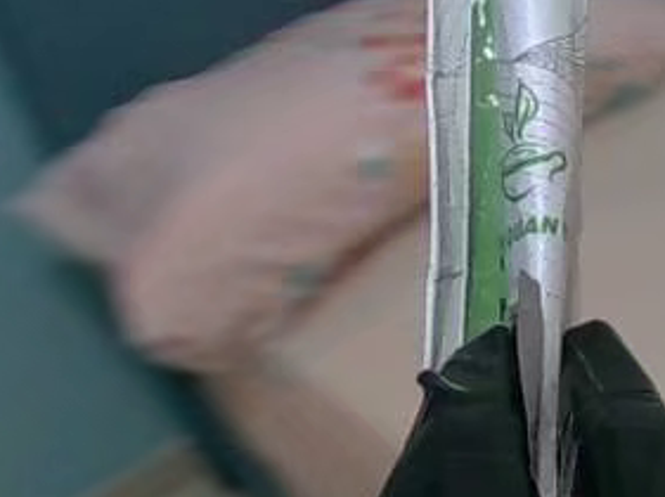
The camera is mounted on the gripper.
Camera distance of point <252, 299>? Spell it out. eighty-one centimetres
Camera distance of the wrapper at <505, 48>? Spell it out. twelve centimetres
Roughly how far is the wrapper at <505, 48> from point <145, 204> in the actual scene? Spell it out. seventy-five centimetres
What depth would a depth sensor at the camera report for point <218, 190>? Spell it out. eighty-one centimetres
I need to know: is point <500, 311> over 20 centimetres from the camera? no
